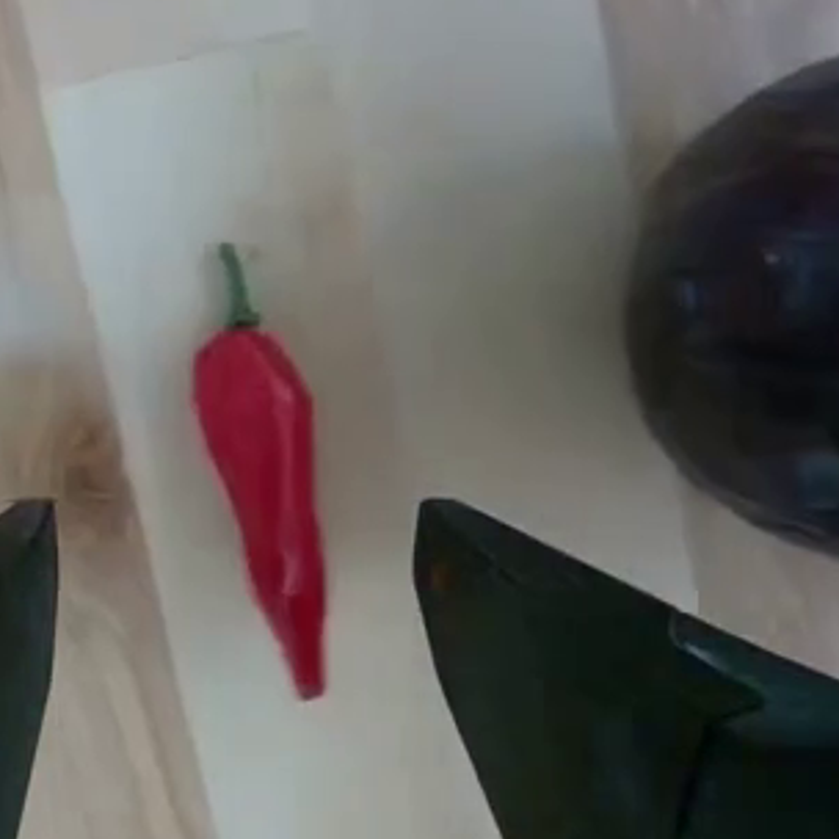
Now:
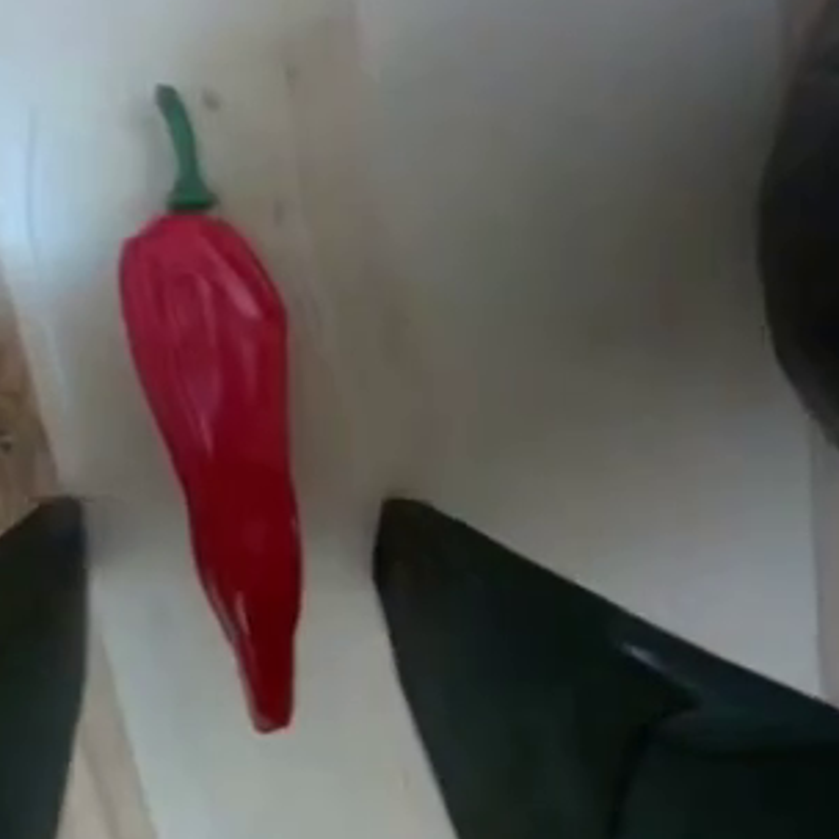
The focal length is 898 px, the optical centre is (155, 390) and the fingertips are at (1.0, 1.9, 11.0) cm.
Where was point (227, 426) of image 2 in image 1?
[271, 480]
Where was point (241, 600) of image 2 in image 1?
[281, 602]
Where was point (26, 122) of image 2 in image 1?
[123, 262]
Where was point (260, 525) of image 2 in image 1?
[295, 548]
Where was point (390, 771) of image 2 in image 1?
[403, 733]
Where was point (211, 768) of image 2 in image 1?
[258, 734]
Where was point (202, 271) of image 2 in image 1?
[252, 370]
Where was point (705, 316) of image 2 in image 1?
[596, 394]
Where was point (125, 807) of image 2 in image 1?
[180, 770]
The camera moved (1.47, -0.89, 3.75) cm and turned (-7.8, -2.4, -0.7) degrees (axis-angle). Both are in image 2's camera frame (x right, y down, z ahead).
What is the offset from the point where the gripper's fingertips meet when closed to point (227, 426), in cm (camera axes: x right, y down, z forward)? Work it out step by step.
In image 1: (271, 480)
Lens distortion: small
Corrected for the turn = (271, 480) rotated by (7.8, 2.4, 0.7) degrees = (309, 359)
Parallax in x = 309 - 227 = 82 px
Pixels from centre = 309 - 155 = 154 px
Depth = (focal length * move right - pixels from centre * move ahead) / parallax = (898 * 1.47 - 154 * 3.75) / 82 = (1320.06 - 577.5) / 82 = 742.56 / 82 = 9.1 cm
Right of the camera = (x - centre x) * depth / focal length = (227 - 155) * 9.1 / 898 = 0.7 cm
Down from the camera = (y - centre y) * depth / focal length = (426 - 390) * 9.1 / 898 = 0.4 cm
From the fingertips = (right, down, depth) - fingertips = (0.7, 0.4, 9.1) - (1.0, 1.9, 11.0) = (-0.3, -1.5, -1.9) cm
Between the fingers? no
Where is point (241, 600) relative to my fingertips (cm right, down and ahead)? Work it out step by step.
In image 1: (281, 602)
Lens distortion: small
Corrected for the turn = (281, 602) rotated by (7.8, 2.4, 0.7) degrees = (315, 479)
Parallax in y = 479 - 600 = -121 px
Pixels from centre = 479 - 390 = 89 px
Depth = (focal length * move down - pixels from centre * move ahead) / parallax = (898 * (-0.89) - 89 * 3.75) / (-121) = (-799.22 - 333.75) / (-121) = -1132.97 / (-121) = 9.4 cm
Right of the camera = (x - centre x) * depth / focal length = (241 - 155) * 9.4 / 898 = 0.9 cm
Down from the camera = (y - centre y) * depth / focal length = (600 - 390) * 9.4 / 898 = 2.2 cm
From the fingertips = (right, down, depth) - fingertips = (0.9, 2.2, 9.4) - (1.0, 1.9, 11.0) = (-0.1, 0.3, -1.6) cm
Between the fingers? yes
